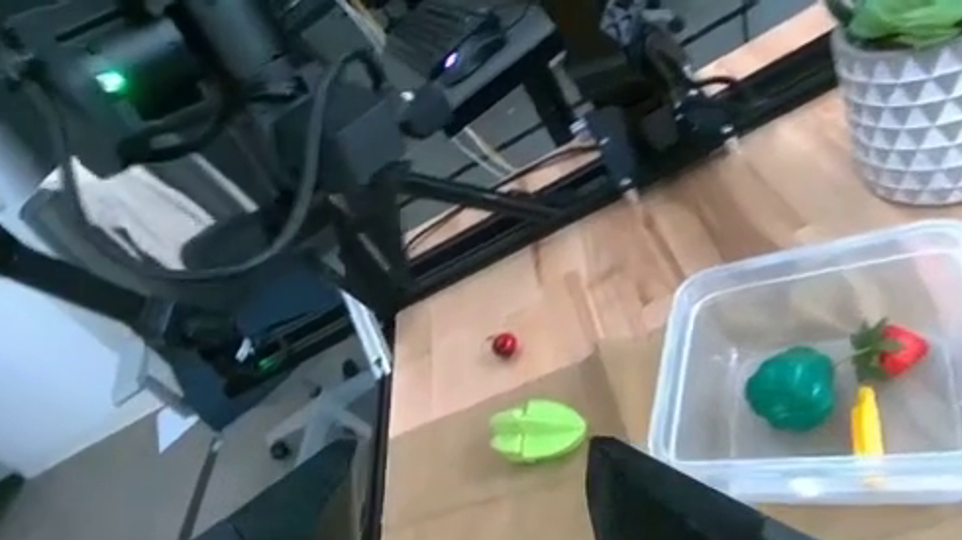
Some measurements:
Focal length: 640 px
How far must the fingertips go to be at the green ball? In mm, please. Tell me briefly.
Looks like 346 millimetres.
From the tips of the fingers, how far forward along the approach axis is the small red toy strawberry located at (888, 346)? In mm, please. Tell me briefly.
Around 261 millimetres to go.
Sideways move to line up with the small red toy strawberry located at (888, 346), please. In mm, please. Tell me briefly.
268 millimetres to the right, more or less.
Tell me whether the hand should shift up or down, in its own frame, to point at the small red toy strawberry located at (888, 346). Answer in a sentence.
Shift down.
